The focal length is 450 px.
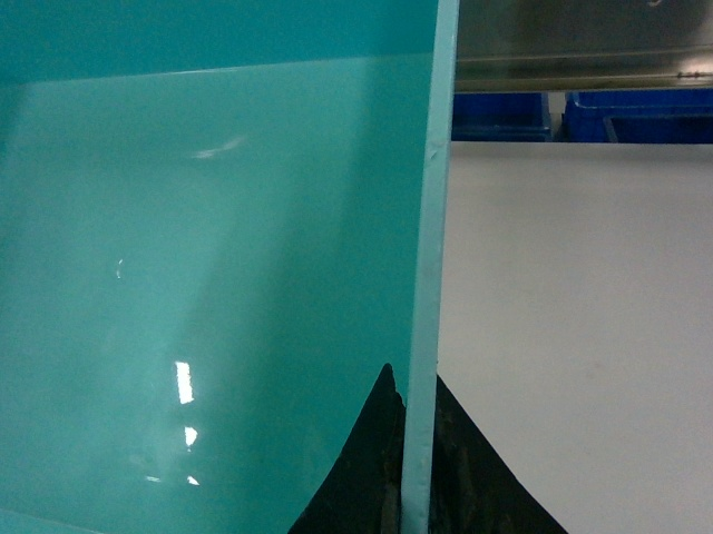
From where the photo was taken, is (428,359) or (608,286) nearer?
(428,359)

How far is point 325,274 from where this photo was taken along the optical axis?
0.184 metres

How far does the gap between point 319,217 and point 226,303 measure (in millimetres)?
54

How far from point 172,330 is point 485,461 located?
0.160m

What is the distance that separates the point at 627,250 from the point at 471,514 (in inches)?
15.81

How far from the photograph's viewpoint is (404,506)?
0.065 metres

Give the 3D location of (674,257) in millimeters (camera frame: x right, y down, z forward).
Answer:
(271, -16, 390)

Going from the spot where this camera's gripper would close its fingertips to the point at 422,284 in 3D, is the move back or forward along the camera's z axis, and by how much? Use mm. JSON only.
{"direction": "back", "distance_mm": 23}

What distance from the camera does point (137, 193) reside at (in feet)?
0.700

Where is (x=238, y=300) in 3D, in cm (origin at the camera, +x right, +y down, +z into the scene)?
(-5.3, 1.1, 19.0)

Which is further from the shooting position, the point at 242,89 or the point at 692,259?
the point at 692,259

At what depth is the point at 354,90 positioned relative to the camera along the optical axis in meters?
0.196

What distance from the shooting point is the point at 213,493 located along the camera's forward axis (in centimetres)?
17.4

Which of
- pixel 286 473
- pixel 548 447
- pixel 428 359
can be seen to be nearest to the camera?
pixel 428 359

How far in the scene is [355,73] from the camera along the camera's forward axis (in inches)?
7.73

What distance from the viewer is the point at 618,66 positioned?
37.5 cm

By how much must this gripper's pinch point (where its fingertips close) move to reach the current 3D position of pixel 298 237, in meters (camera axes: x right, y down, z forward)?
(-0.037, -0.039, 0.089)

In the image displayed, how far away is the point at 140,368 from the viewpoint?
194 millimetres

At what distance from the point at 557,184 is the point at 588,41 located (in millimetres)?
126

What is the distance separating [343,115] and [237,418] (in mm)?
135

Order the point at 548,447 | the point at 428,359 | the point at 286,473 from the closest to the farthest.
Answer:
the point at 428,359, the point at 286,473, the point at 548,447

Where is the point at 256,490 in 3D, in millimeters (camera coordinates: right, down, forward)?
(-41, 82, 172)

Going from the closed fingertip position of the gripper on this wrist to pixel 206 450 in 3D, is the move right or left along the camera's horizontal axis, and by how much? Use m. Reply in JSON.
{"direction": "left", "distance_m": 0.072}

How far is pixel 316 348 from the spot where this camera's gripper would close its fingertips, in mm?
82

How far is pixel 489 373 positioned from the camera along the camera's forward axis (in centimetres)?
35.3

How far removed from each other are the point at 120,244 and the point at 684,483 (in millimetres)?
378

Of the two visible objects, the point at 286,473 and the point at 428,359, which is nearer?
the point at 428,359
